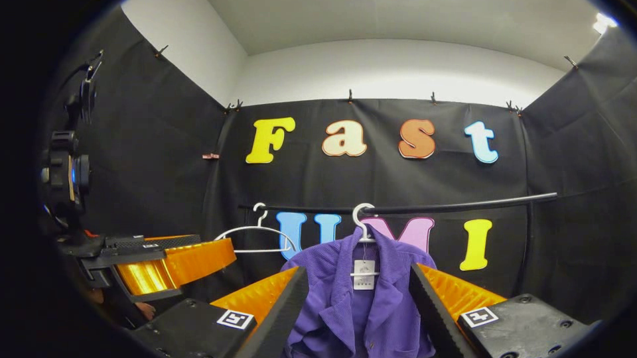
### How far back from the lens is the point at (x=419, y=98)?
About 1060 mm.

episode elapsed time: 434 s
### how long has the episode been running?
434 s

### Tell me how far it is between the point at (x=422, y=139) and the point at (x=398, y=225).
About 507 mm.

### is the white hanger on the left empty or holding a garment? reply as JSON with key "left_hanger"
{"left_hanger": "empty"}

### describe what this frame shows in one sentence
A gripper with two orange-and-black fingers faces a purple jacket on a white hanger hung from a rail, with colorful letters on a black backdrop behind it.

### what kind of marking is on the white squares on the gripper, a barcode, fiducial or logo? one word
Fiducial

